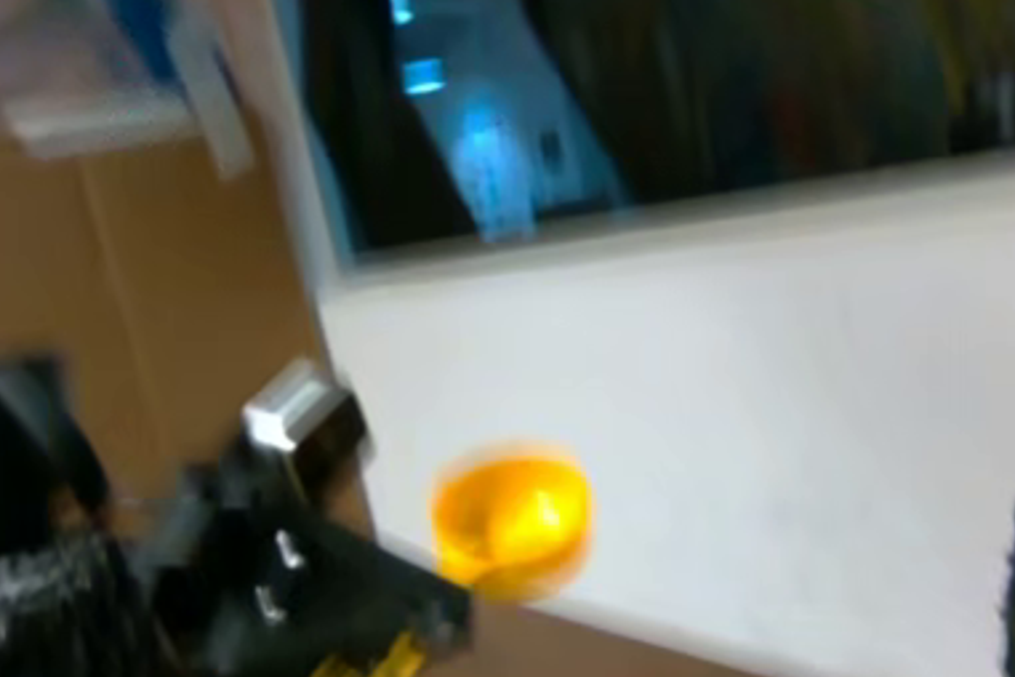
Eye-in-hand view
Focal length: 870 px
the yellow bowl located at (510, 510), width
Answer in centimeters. 6.1 cm
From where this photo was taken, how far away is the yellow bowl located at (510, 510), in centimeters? 35.6 cm
